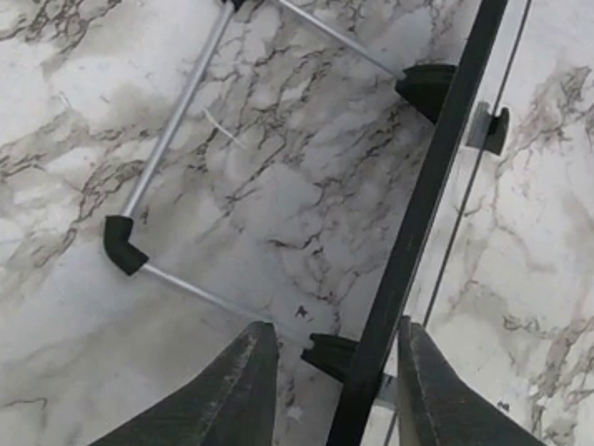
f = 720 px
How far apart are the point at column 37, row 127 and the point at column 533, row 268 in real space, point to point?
28.1 centimeters.
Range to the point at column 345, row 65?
38.1 centimeters.
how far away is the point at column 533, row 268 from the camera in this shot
42.2 centimeters.
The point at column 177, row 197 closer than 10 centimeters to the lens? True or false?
False.
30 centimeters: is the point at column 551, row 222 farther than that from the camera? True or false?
True.
